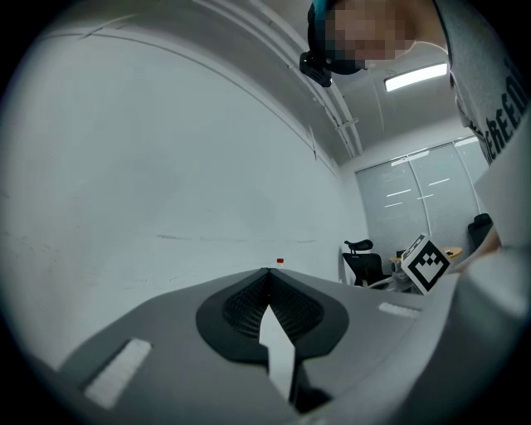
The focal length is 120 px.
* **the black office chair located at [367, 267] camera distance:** 44.6 inches
